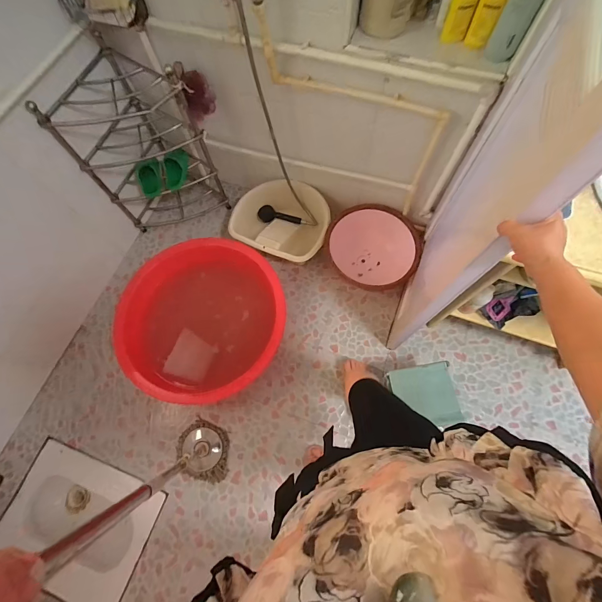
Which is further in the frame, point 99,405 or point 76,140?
point 99,405

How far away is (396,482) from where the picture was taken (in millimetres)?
215

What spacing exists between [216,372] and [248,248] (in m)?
0.64

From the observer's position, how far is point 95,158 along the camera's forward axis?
1.20 metres

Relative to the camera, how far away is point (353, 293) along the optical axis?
1384 mm

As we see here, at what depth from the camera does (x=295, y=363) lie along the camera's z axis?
1288 mm

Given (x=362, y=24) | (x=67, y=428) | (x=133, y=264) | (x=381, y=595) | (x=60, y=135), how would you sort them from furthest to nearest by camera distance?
1. (x=133, y=264)
2. (x=67, y=428)
3. (x=60, y=135)
4. (x=362, y=24)
5. (x=381, y=595)

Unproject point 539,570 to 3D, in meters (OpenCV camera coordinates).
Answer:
(0.113, 0.128, 0.143)

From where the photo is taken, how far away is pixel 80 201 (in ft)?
4.09

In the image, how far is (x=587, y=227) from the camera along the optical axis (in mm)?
611

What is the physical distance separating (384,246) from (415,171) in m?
0.34

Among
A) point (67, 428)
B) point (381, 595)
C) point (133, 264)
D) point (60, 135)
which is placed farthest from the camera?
point (133, 264)

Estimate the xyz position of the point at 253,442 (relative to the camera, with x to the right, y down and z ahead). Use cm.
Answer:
(-18.6, 55.0, 117.1)

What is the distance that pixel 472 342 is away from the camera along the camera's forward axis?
1.30 meters

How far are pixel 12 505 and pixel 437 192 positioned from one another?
192.7 cm

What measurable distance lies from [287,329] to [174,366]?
860mm

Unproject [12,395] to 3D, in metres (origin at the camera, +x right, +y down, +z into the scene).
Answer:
(-1.081, 0.353, 1.130)

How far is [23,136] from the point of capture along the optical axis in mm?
995

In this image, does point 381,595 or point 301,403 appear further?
point 301,403

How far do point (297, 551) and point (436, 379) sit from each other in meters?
0.99

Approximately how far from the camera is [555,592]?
0.14 m

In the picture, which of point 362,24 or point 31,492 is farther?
point 31,492

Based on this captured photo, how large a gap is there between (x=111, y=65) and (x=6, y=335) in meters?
1.09
